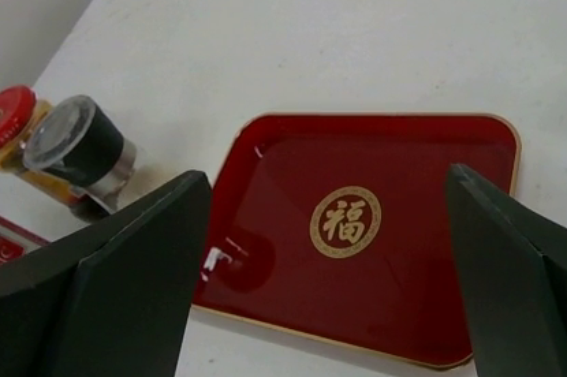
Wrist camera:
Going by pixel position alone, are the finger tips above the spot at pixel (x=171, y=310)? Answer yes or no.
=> yes
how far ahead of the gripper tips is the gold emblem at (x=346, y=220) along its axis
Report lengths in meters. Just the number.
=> 0.11
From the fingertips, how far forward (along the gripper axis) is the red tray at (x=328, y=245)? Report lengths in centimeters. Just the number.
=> 9
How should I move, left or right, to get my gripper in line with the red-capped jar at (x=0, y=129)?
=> left
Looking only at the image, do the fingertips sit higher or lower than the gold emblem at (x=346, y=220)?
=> higher
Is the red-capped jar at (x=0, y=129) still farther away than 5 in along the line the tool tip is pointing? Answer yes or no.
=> yes
